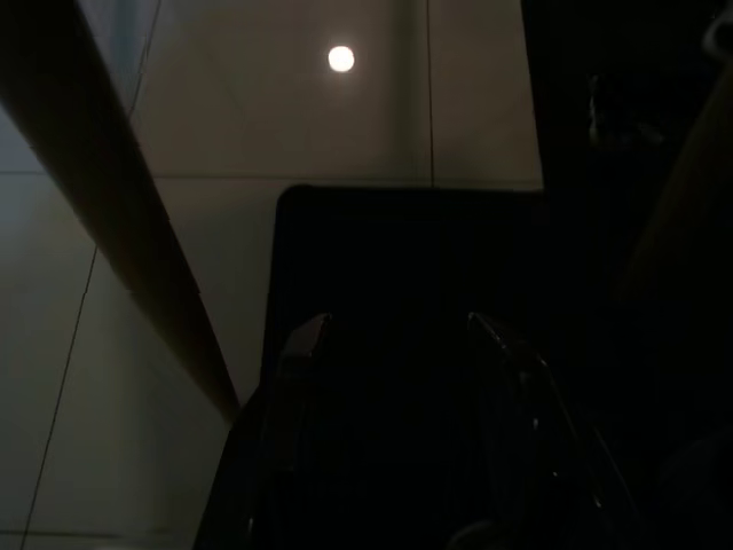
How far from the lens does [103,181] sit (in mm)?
240

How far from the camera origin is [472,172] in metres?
0.86

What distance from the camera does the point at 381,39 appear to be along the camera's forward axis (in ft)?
3.25

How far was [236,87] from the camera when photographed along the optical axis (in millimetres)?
946

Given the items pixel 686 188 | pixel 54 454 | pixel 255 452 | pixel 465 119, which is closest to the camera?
pixel 255 452

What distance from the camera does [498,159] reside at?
2.869ft

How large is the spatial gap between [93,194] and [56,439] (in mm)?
640

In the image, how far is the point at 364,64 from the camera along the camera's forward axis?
96.5 cm

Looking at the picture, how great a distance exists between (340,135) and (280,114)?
13.3 centimetres

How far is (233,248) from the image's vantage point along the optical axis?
0.82m

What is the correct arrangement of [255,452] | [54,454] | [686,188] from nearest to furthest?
1. [255,452]
2. [686,188]
3. [54,454]

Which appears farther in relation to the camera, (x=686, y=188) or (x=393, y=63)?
(x=393, y=63)

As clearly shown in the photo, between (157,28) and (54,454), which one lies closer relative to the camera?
(54,454)

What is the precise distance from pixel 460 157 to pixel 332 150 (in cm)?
24.4

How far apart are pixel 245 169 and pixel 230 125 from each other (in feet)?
0.35

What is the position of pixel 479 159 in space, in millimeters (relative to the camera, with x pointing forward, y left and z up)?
(874, -216, 210)

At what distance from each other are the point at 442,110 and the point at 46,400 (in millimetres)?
862

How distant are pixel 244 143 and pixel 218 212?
5.99 inches

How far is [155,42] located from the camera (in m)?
0.99

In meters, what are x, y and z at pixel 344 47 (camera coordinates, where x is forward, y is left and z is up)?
(0.984, 0.043, 0.474)

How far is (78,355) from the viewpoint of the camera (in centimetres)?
75.6

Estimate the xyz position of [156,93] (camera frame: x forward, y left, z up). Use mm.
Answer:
(942, 424, 361)
